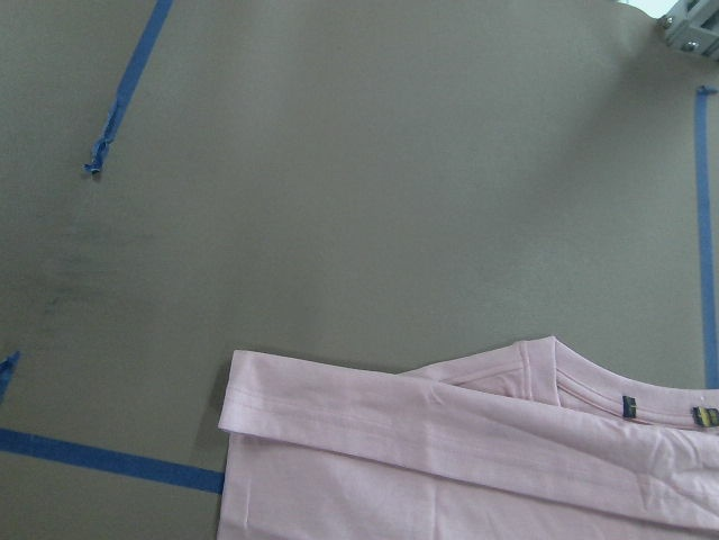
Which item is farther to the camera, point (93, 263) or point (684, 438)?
point (684, 438)

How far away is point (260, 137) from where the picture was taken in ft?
1.086

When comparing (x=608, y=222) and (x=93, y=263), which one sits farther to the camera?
(x=608, y=222)

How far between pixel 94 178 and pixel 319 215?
132 millimetres

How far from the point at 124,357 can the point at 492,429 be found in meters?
0.204

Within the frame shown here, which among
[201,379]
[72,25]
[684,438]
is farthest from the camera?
[72,25]

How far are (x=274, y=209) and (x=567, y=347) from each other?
0.197m

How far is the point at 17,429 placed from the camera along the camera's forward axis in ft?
0.839

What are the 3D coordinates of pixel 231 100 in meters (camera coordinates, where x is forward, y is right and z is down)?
(0.336, -0.082, -0.111)

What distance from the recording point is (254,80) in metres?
0.344

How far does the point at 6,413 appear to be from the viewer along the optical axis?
0.844 feet

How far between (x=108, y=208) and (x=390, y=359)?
0.601ft

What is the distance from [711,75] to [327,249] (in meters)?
0.348

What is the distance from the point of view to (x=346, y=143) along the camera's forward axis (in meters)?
0.340

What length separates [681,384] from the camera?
1.063ft

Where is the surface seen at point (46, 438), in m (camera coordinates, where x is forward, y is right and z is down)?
(0.257, -0.155, 0.081)

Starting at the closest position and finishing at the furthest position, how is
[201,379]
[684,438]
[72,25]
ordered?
[201,379] < [684,438] < [72,25]

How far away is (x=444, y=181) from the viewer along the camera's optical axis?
34.3 centimetres

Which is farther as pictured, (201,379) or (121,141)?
(121,141)

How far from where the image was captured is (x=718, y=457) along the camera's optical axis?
309 millimetres

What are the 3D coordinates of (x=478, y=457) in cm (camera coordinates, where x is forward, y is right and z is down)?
(28.7, 6.5, 10.1)

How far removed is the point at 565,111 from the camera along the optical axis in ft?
1.244

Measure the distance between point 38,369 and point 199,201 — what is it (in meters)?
0.123
